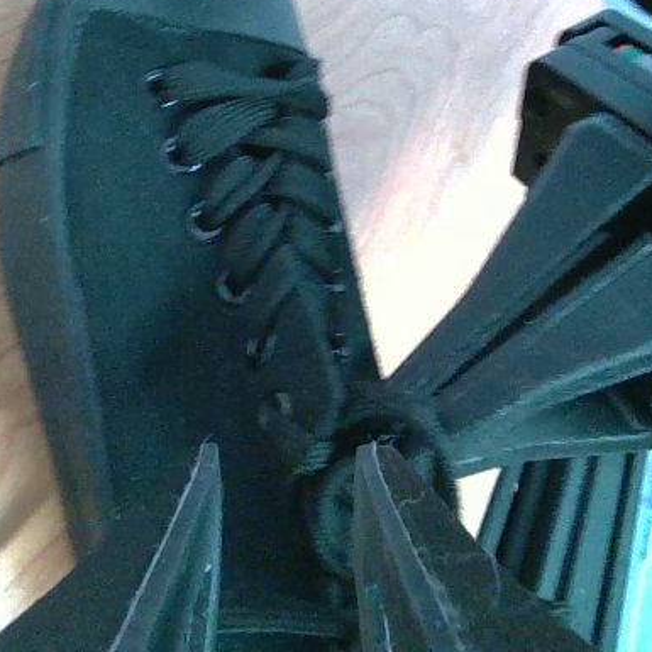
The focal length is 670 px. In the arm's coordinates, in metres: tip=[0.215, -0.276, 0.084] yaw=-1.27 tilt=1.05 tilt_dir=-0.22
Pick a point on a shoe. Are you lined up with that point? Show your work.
Shoe: at (180, 270)
Going straight down, the gripper lands at: (105, 503)
Gap right in the image ≈ 0.003 m
Gap up in the image ≈ 0.046 m
Image right, in the arm's axes = (cos(yaw), sin(yaw)) = (cos(-1.27), sin(-1.27)) = (0.296, -0.955)
Image up, in the arm's axes = (-sin(yaw), cos(yaw)) = (0.955, 0.296)
Move = gap right * image right + gap up * image up = 0.003 * (0.296, -0.955) + 0.046 * (0.955, 0.296) = (0.045, 0.011) m
Target = tip + move = (0.215, -0.276) + (0.045, 0.011) = (0.260, -0.265) m
Distance to move = sqrt(0.045^2 + 0.011^2) = 0.046 m
Lined up (within 0.02 m)? 0.046 >= 0.02, so no
